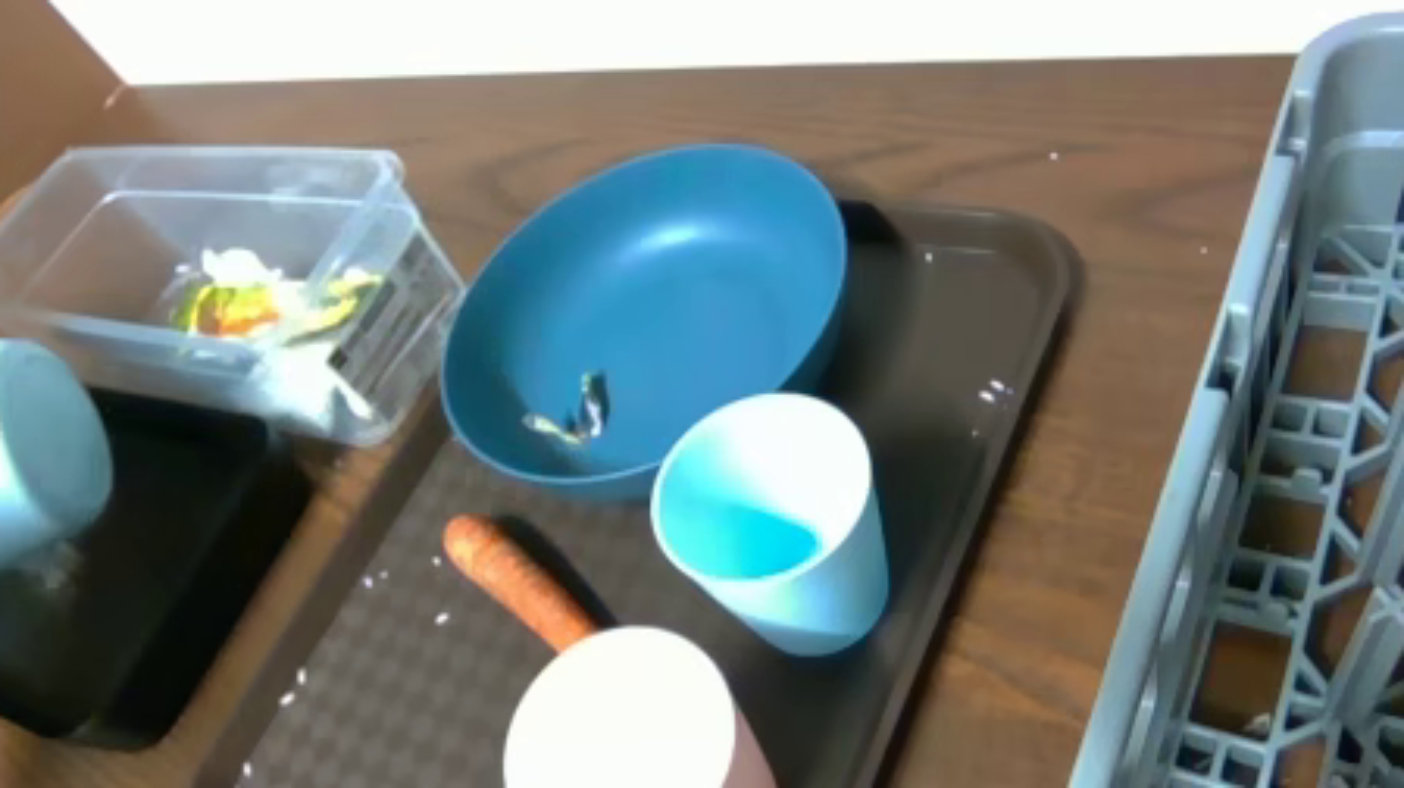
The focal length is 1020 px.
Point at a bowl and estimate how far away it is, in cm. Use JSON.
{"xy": [648, 314], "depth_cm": 52.1}
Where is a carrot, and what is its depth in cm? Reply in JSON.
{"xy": [486, 555], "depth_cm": 45.1}
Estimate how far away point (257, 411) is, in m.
0.560
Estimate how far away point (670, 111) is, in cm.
61.6
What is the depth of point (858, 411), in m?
0.450
